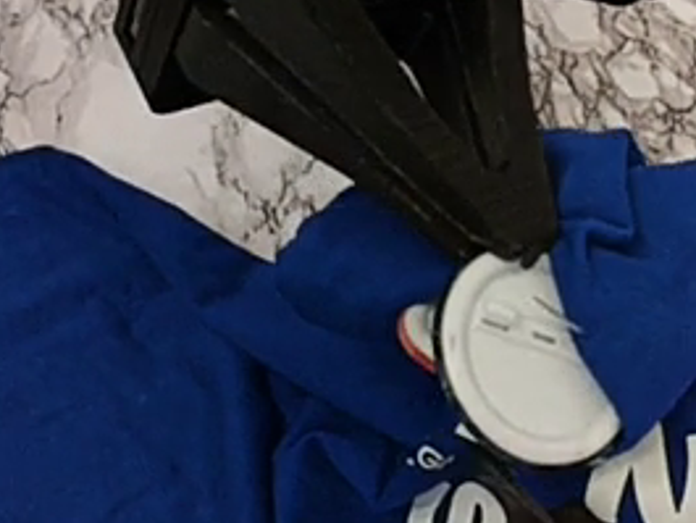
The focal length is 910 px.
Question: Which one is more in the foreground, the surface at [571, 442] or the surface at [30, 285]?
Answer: the surface at [571, 442]

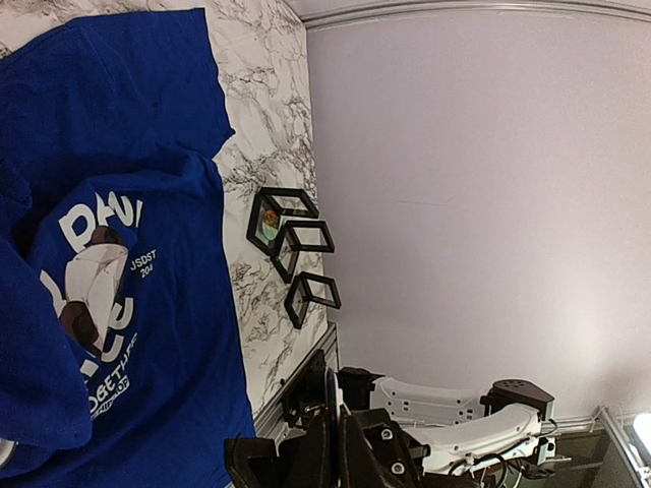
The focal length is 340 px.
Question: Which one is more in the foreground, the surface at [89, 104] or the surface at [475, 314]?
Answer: the surface at [89, 104]

